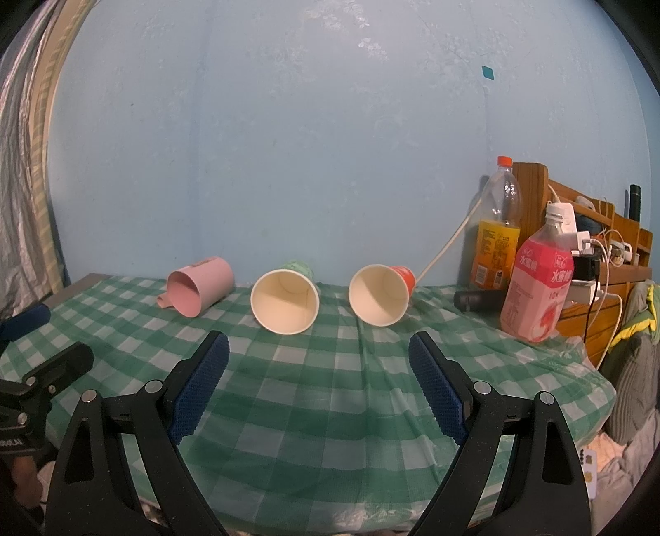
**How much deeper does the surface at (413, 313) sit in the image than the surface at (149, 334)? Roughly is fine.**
Depth difference is 8 centimetres.

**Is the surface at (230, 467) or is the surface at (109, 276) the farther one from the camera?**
That would be the surface at (109, 276).

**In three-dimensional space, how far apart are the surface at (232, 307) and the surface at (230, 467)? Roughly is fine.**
It's about 27 centimetres.

